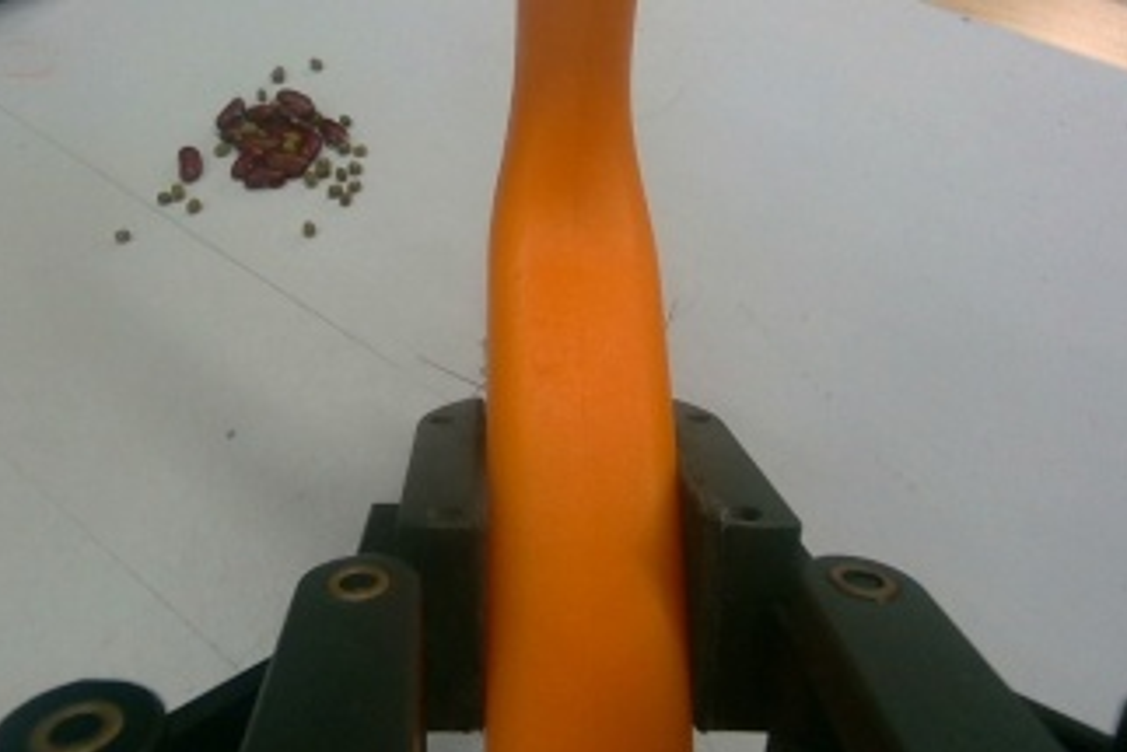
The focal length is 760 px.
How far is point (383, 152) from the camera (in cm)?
28.4
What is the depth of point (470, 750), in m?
0.178
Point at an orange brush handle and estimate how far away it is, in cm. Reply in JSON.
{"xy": [586, 638], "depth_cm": 8.1}
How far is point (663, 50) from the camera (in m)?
0.320
